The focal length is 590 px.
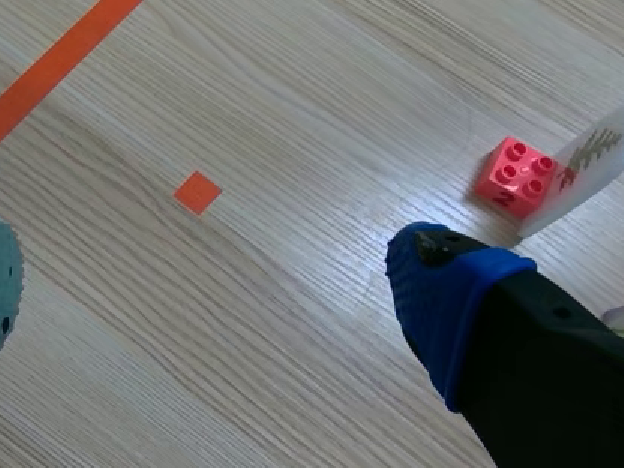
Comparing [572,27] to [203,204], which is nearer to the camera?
[203,204]

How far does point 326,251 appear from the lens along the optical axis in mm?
332

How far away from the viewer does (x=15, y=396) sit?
279 millimetres

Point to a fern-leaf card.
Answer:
[596, 158]

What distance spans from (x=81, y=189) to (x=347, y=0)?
0.210 meters

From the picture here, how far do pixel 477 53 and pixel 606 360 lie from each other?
1.157 ft

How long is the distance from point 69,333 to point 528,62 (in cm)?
33.1

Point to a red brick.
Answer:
(521, 171)

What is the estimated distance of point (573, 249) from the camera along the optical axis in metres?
0.356

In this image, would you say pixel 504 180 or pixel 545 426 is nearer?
pixel 545 426

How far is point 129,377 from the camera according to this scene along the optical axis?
29.2cm

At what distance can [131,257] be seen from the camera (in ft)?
1.019

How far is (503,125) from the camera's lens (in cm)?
37.8

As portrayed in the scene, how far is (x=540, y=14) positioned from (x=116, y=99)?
29.0 centimetres

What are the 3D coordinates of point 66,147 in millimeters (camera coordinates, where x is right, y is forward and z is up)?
(-139, 322, 49)

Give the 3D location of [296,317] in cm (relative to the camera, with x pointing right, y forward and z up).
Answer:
(-0.9, 31.8, -4.5)

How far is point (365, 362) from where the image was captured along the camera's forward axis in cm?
31.8

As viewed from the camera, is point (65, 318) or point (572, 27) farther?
point (572, 27)

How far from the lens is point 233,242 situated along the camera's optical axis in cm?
32.4
